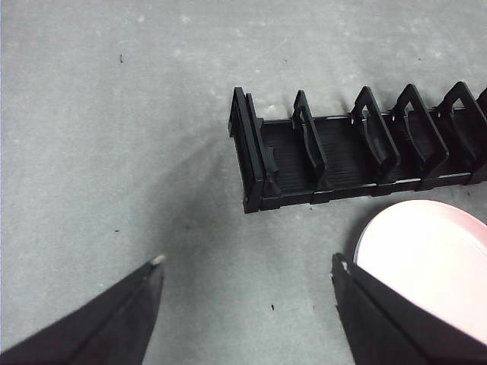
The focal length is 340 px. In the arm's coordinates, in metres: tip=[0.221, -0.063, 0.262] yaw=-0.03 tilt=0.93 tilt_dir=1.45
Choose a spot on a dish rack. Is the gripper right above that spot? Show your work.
Dish rack: pixel (358, 148)
Going straight down, the gripper lands at: (219, 351)
Error right in the image ≈ 0.168 m
Error up in the image ≈ 0.235 m
Image right, in the arm's axes = (cos(yaw), sin(yaw)) = (cos(-0.03), sin(-0.03)) = (1.000, -0.030)
Image up, in the arm's axes = (-sin(yaw), cos(yaw)) = (0.030, 1.000)
Move = error right × image right + error up × image up = 0.168 × (1.000, -0.030) + 0.235 × (0.030, 1.000) = (0.175, 0.230) m
Target = tip + move = (0.221, -0.063) + (0.175, 0.230) = (0.396, 0.167) m
Length of the move = √(0.175² + 0.230²) = 0.289 m
Lined up (within 0.02 m)? 0.289 ≥ 0.02, so no
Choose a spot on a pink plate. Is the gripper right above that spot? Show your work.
Pink plate: pixel (422, 266)
Going straight down, the gripper lands at: (219, 351)
Error right in the image ≈ 0.224 m
Error up in the image ≈ 0.088 m
Image right, in the arm's axes = (cos(yaw), sin(yaw)) = (cos(-0.03), sin(-0.03)) = (1.000, -0.030)
Image up, in the arm's axes = (-sin(yaw), cos(yaw)) = (0.030, 1.000)
Move = error right × image right + error up × image up = 0.224 × (1.000, -0.030) + 0.088 × (0.030, 1.000) = (0.227, 0.081) m
Target = tip + move = (0.221, -0.063) + (0.227, 0.081) = (0.448, 0.018) m
Length of the move = √(0.227² + 0.081²) = 0.241 m
Lined up (within 0.02 m)? 0.241 ≥ 0.02, so no
